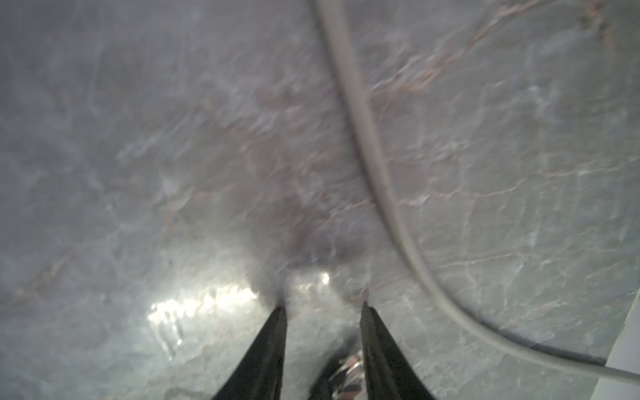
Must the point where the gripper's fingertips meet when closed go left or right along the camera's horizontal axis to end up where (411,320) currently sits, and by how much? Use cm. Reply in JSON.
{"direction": "right", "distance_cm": 4.3}

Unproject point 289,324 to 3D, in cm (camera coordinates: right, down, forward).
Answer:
(-1.5, 5.4, 9.8)

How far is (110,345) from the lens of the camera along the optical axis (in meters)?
0.09

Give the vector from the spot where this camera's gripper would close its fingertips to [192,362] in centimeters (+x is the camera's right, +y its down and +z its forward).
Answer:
(-5.6, 2.0, 0.4)

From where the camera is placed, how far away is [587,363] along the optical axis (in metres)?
0.14

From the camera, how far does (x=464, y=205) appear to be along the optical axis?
88mm

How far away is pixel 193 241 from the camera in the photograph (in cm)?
8.0

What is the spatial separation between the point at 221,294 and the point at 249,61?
0.08 meters

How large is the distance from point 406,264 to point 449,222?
24mm

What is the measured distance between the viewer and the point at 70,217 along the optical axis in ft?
0.24

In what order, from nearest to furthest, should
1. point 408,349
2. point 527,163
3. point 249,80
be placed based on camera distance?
1. point 249,80
2. point 527,163
3. point 408,349

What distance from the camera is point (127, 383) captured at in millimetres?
98

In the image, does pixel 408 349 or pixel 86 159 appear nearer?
pixel 86 159

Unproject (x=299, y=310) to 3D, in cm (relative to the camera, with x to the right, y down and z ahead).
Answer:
(-1.0, 4.7, 9.6)

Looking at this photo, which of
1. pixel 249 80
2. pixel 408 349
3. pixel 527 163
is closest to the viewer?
pixel 249 80

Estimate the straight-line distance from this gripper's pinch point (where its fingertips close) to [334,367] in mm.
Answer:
34

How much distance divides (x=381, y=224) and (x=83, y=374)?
5.35 inches

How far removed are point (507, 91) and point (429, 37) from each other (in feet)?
0.11

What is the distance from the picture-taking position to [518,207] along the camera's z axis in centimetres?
9.2

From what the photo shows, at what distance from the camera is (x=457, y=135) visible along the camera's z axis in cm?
7.9

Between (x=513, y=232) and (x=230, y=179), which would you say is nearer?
(x=230, y=179)

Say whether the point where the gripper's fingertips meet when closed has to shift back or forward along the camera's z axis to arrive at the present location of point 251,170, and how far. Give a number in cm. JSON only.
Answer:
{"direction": "back", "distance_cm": 2.0}

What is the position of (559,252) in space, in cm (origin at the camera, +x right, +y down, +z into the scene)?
(10.8, 2.6, 10.3)

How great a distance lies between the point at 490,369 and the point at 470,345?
27 mm

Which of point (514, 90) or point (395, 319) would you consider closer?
point (514, 90)

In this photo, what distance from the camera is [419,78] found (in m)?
0.07

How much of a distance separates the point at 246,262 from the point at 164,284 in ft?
0.10
